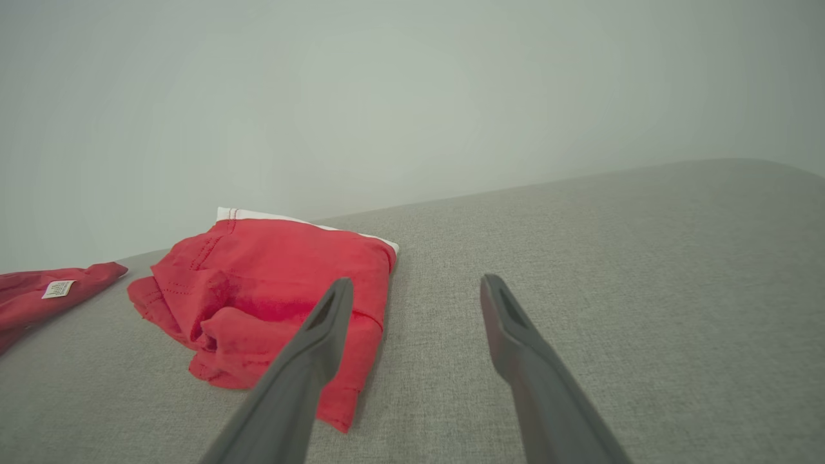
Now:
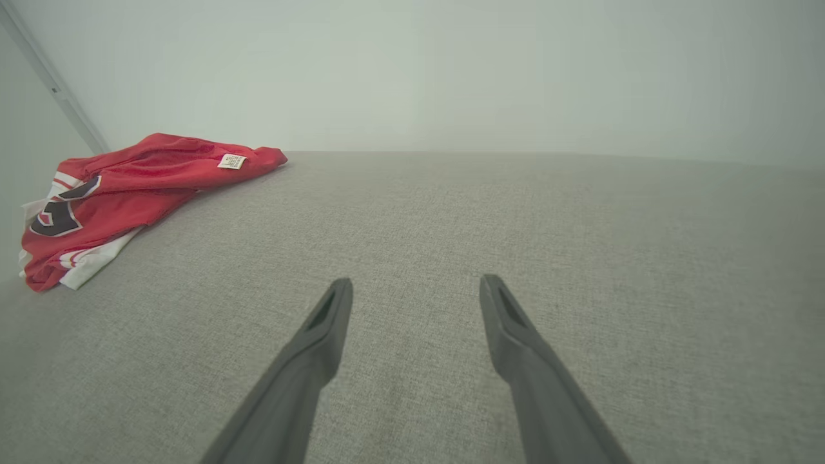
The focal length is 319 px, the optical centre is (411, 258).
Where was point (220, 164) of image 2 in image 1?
[45, 294]
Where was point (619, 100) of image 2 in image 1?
[432, 152]
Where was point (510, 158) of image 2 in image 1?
[336, 226]
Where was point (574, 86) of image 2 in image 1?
[393, 147]
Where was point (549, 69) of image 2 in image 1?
[369, 137]
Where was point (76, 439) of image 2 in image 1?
out of view
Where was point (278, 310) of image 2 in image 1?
[86, 445]
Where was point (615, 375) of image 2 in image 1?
[368, 421]
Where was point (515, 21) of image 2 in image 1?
[327, 104]
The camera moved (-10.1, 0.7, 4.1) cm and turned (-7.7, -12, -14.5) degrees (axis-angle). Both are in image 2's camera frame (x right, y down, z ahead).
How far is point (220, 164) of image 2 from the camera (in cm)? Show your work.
In image 1: (45, 294)
Lens distortion: too large to triangulate
Estimated depth ≈ 38.0 cm
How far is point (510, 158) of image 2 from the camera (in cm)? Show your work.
In image 1: (336, 226)
Lens distortion: small
Without the rotation = (336, 226) rotated by (7.7, 12, 14.5) degrees = (418, 174)
Parallax in x = 418 − 510 = -92 px
Pixels from centre = 418 − 411 = 7 px
Depth = (focal length × move right − pixels from centre × move ahead) ÷ parallax = (319 × (-10.1) − 7 × 4.1) ÷ (-92) = (-3221.9 − 28.7) ÷ (-92) = -3250.6 ÷ (-92) = 35.3 cm
